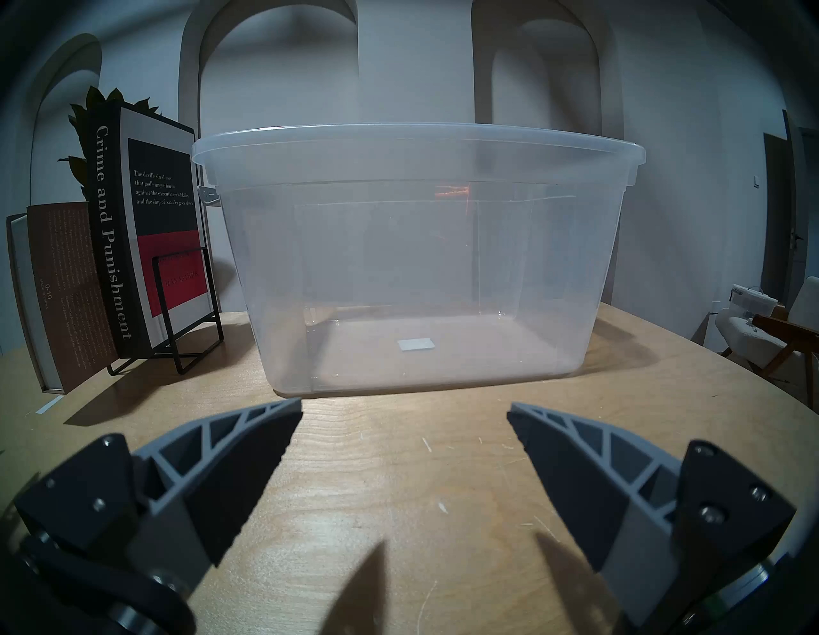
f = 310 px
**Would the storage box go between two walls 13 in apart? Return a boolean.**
true

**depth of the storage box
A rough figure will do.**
10 in

